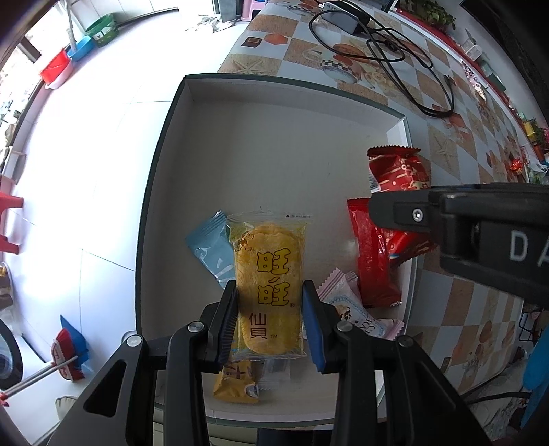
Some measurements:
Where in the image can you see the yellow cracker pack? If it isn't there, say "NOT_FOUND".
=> (266, 284)
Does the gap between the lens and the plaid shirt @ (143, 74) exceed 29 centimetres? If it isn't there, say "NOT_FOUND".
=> NOT_FOUND
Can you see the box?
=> Yep
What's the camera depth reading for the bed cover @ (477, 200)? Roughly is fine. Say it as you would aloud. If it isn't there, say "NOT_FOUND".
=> NOT_FOUND
